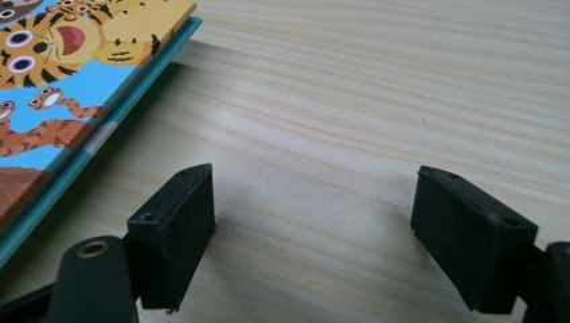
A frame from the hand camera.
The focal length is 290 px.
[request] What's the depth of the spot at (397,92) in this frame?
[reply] The camera is 13.5 cm from the spot at (397,92).
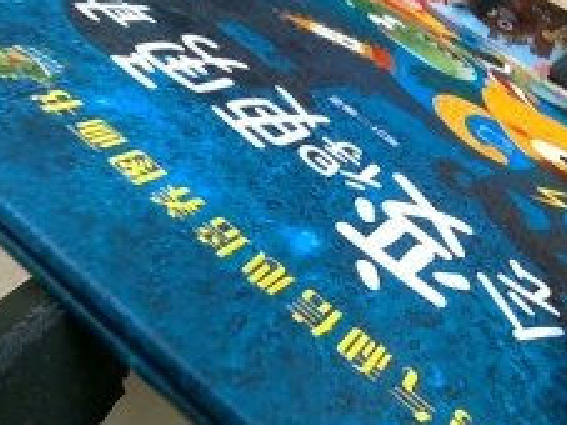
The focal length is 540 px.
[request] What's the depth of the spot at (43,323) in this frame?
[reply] The camera is 6.8 cm from the spot at (43,323).
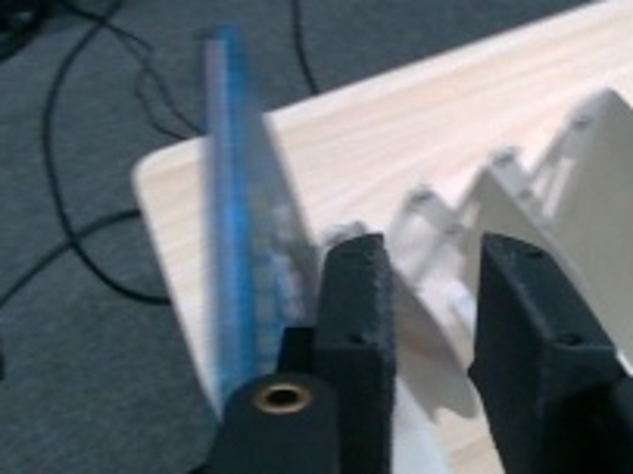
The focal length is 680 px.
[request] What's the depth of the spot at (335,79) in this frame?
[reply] The camera is 146.5 cm from the spot at (335,79).
